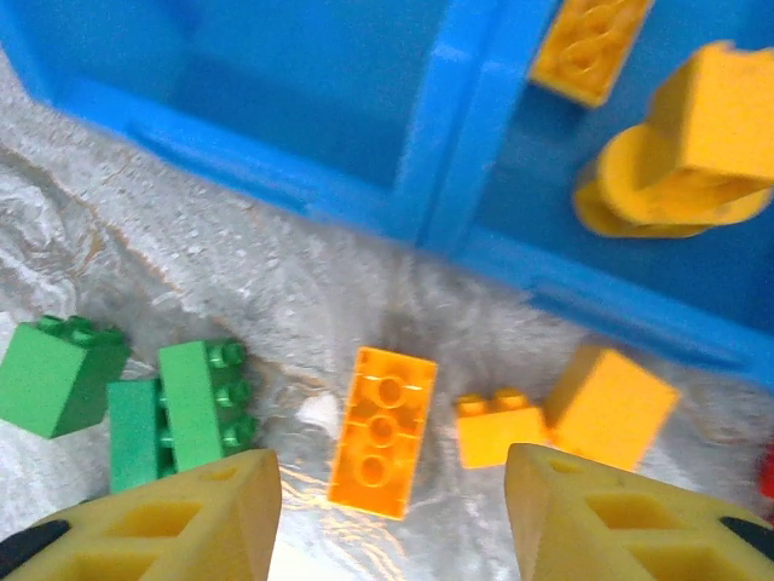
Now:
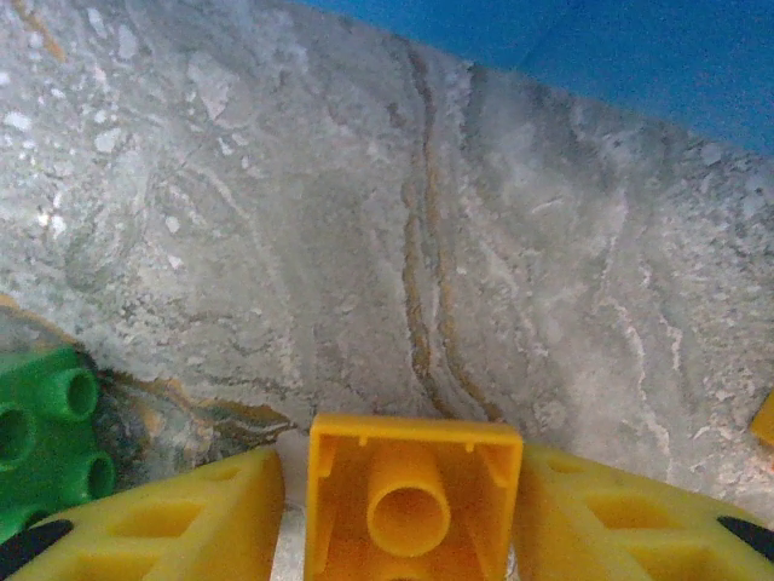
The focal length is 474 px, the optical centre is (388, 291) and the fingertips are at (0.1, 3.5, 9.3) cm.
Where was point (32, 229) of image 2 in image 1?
[236, 293]
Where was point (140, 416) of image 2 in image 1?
[263, 377]
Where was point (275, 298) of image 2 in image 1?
[328, 331]
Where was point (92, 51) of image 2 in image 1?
[274, 230]
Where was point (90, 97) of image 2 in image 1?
[269, 246]
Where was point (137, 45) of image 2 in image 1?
[290, 229]
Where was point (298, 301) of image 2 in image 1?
[336, 334]
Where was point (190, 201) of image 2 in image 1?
[301, 289]
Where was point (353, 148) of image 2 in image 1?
[366, 274]
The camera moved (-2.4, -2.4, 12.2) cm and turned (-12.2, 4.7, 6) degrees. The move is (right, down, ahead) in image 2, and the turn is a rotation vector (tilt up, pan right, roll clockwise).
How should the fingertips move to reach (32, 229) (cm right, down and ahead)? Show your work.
Same point in image 1: (236, 293)
Lens distortion: small
Corrected for the turn = (236, 293) rotated by (12.2, -4.7, -6) degrees = (184, 208)
Shift in x = 184 − 32 = 152 px
Pixels from centre = 184 − 388 = -204 px
Depth = (focal length × move right − pixels from centre × move ahead) ÷ shift = (474 × (-2.4) − (-204) × 12.2) ÷ 152 = (-1137.6 − (-2488.8)) ÷ 152 = 1351.2 ÷ 152 = 8.9 cm
Right of the camera = (x − centre x) × depth ÷ focal length = (32 − 388) × 8.9 ÷ 474 = -6.7 cm
Down from the camera = (y − centre y) × depth ÷ focal length = (229 − 291) × 8.9 ÷ 474 = -1.2 cm
From the fingertips = (right, down, depth) − fingertips = (-6.7, -1.2, 8.9) − (0.1, 3.5, 9.3) = (-6.8, -4.7, -0.4) cm
Between the fingers? no
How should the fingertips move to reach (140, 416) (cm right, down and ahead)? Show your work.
Same point in image 1: (263, 377)
Lens distortion: small
Corrected for the turn = (263, 377) rotated by (12.2, -4.7, -6) degrees = (228, 291)
Shift in y = 291 − 416 = -125 px
Pixels from centre = 291 − 291 = 0 px
Depth = (focal length × move down − pixels from centre × move ahead) ÷ shift = (474 × (-2.4) − 0 × 12.2) ÷ (-125) = (-1137.6 − 0) ÷ (-125) = -1137.6 ÷ (-125) = 9.1 cm
Right of the camera = (x − centre x) × depth ÷ focal length = (140 − 388) × 9.1 ÷ 474 = -4.8 cm
Down from the camera = (y − centre y) × depth ÷ focal length = (416 − 291) × 9.1 ÷ 474 = 2.4 cm
From the fingertips = (right, down, depth) − fingertips = (-4.8, 2.4, 9.1) − (0.1, 3.5, 9.3) = (-4.9, -1.1, -0.2) cm
Between the fingers? maybe
